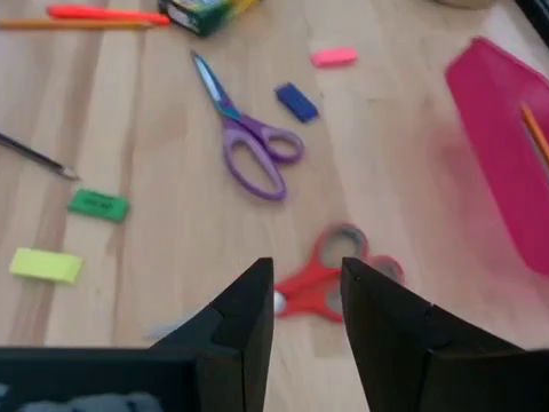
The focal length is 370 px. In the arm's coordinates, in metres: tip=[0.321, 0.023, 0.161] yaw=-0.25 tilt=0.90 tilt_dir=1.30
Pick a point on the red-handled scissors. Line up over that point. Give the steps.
Red-handled scissors: pixel (308, 293)
Spot straight below the gripper: (276, 362)
Gap right in the picture ≈ 0.023 m
Gap up in the picture ≈ 0.047 m
Picture right, in the arm's axes = (cos(yaw), sin(yaw)) = (cos(-0.25), sin(-0.25)) = (0.969, -0.247)
Picture up, in the arm's axes = (-sin(yaw), cos(yaw)) = (0.247, 0.969)
Move = gap right × picture right + gap up × picture up = 0.023 × (0.969, -0.247) + 0.047 × (0.247, 0.969) = (0.034, 0.040) m
Goal = tip + move = (0.321, 0.023) + (0.034, 0.040) = (0.355, 0.063) m
Length of the move = √(0.034² + 0.040²) = 0.052 m
Lined up already (within 0.02 m)? 0.052 ≥ 0.02, so no
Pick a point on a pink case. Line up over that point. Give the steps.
Pink case: pixel (493, 81)
Spot straight below the gripper: (276, 362)
Gap right in the picture ≈ 0.167 m
Gap up in the picture ≈ 0.194 m
Picture right, in the arm's axes = (cos(yaw), sin(yaw)) = (cos(-0.25), sin(-0.25)) = (0.969, -0.247)
Picture up, in the arm's axes = (-sin(yaw), cos(yaw)) = (0.247, 0.969)
Move = gap right × picture right + gap up × picture up = 0.167 × (0.969, -0.247) + 0.194 × (0.247, 0.969) = (0.210, 0.147) m
Goal = tip + move = (0.321, 0.023) + (0.210, 0.147) = (0.531, 0.170) m
Length of the move = √(0.210² + 0.147²) = 0.256 m
Lined up already (within 0.02 m)? 0.256 ≥ 0.02, so no
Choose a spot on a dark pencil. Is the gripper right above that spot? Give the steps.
Dark pencil: pixel (64, 171)
Spot straight below the gripper: (276, 362)
Gap right in the picture ≈ -0.184 m
Gap up in the picture ≈ 0.150 m
Picture right, in the arm's axes = (cos(yaw), sin(yaw)) = (cos(-0.25), sin(-0.25)) = (0.969, -0.247)
Picture up, in the arm's axes = (-sin(yaw), cos(yaw)) = (0.247, 0.969)
Move = gap right × picture right + gap up × picture up = -0.184 × (0.969, -0.247) + 0.150 × (0.247, 0.969) = (-0.141, 0.191) m
Goal = tip + move = (0.321, 0.023) + (-0.141, 0.191) = (0.180, 0.214) m
Length of the move = √((-0.141)² + 0.191²) = 0.237 m
Lined up (within 0.02 m)? 0.237 ≥ 0.02, so no
